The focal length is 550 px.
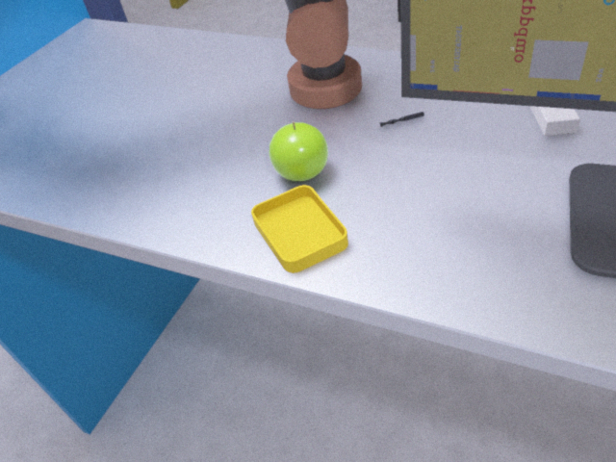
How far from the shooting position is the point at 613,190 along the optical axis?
594mm

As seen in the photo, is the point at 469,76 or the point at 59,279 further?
the point at 59,279

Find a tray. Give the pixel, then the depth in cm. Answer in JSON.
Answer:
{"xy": [299, 228], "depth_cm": 62.6}

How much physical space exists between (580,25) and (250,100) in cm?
50.2

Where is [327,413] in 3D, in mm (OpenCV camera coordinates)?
(49, 447, 1352)

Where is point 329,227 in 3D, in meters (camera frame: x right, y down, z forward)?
(0.025, -0.004, 0.621)

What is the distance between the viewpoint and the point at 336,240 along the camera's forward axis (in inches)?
23.02

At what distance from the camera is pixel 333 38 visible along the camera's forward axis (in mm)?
726

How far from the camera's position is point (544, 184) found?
0.629 m

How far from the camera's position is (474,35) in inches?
18.86

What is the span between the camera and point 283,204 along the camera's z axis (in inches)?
25.89

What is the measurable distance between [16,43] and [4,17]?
0.046 meters

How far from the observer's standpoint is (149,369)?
1514mm

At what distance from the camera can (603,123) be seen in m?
0.694

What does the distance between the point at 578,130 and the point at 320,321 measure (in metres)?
0.989

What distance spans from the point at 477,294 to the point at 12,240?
913 millimetres
